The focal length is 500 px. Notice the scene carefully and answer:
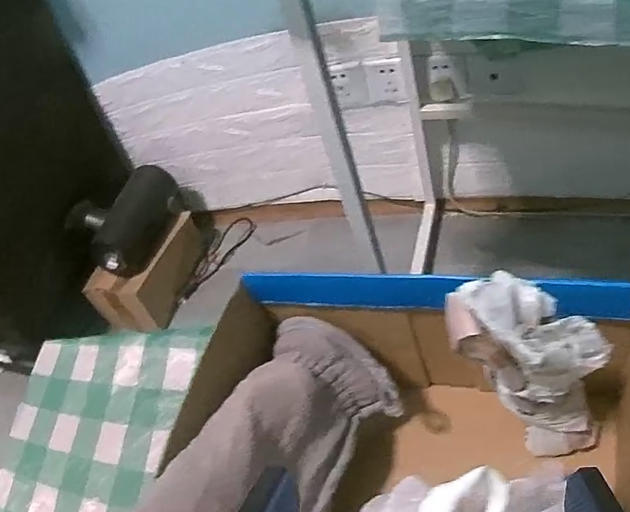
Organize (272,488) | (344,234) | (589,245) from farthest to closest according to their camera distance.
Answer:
1. (344,234)
2. (589,245)
3. (272,488)

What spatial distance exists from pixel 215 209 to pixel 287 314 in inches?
34.92

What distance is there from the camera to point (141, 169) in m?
1.03

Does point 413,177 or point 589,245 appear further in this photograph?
point 413,177

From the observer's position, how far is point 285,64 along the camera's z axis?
0.84 metres

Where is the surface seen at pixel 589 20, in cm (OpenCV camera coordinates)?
(16.6, -16.4, 26.7)

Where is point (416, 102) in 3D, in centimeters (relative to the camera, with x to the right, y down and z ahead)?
(15.5, -25.5, 78.7)

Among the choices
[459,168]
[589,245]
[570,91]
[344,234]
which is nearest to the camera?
[570,91]

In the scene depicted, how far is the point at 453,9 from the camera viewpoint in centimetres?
29.7

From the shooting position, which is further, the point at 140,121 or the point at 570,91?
the point at 140,121

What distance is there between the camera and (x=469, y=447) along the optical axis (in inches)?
11.03

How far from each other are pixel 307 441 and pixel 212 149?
862 millimetres

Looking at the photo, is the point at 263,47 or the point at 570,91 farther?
the point at 263,47

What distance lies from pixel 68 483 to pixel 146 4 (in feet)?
2.56

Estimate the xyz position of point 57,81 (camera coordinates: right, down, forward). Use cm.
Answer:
(-53.0, -36.3, 87.3)

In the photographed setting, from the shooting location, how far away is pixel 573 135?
75.9cm

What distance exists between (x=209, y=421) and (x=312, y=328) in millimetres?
81

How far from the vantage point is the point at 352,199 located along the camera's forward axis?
1.732ft

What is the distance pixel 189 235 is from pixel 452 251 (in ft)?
1.80

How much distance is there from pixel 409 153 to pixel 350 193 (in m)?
0.42

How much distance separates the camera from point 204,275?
41.66 inches

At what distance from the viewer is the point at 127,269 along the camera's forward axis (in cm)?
94.5

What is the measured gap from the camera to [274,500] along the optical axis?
9.6cm
